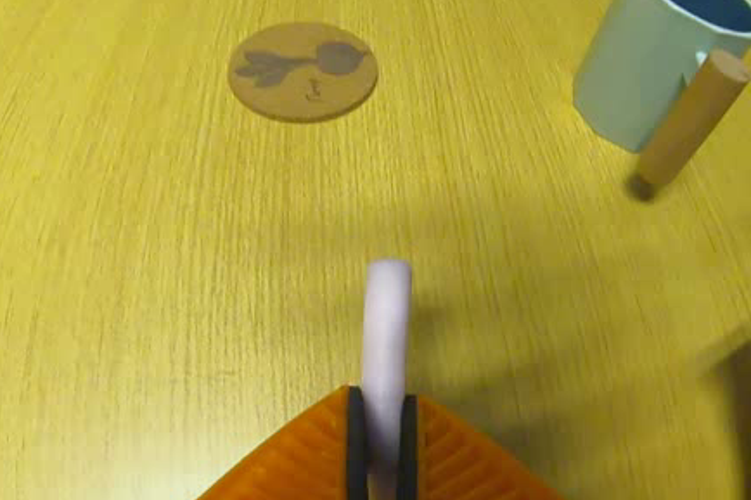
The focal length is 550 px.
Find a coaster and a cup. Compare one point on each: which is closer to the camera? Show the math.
Coaster: pixel (303, 70), depth ≈ 25.9 cm
Cup: pixel (660, 49), depth ≈ 21.5 cm
Comparison: 21.5 < 25.9
Answer: cup
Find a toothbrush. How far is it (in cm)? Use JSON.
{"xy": [386, 326], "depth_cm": 13.4}
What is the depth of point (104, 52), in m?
0.249
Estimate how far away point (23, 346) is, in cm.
15.8
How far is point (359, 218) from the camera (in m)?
0.214
